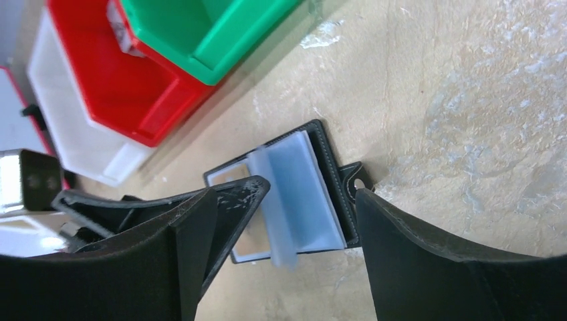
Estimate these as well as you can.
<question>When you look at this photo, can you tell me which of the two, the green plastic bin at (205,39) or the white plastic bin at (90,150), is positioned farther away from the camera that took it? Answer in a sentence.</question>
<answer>Checking the green plastic bin at (205,39) against the white plastic bin at (90,150), the farther from the camera turns out to be the white plastic bin.</answer>
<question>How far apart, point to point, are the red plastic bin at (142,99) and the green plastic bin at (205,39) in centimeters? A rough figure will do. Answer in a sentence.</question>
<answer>The real-world distance between the red plastic bin at (142,99) and the green plastic bin at (205,39) is approximately 14 cm.</answer>
